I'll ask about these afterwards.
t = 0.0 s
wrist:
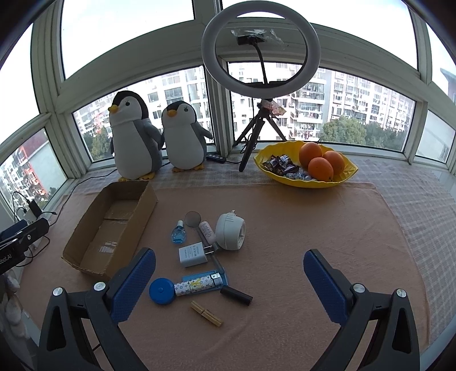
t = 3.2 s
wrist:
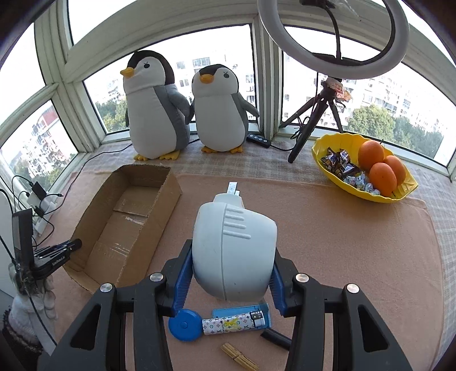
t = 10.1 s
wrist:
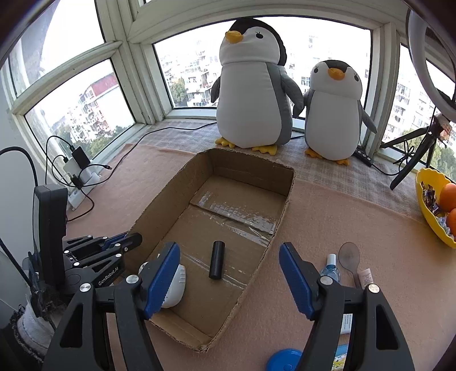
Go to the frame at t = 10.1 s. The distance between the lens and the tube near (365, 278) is 163 mm.
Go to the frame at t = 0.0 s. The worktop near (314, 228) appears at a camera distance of 335 mm.
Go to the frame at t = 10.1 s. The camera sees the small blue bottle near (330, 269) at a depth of 188 mm.
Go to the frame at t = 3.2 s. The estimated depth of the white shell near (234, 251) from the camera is 89 mm.
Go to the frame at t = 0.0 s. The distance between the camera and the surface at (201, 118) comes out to 543 mm.
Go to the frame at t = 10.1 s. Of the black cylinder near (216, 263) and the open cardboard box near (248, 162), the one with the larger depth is the open cardboard box.
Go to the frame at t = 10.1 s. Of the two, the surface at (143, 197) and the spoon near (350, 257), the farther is the surface at (143, 197).
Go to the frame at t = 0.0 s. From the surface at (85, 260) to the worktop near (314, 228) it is 539 mm.
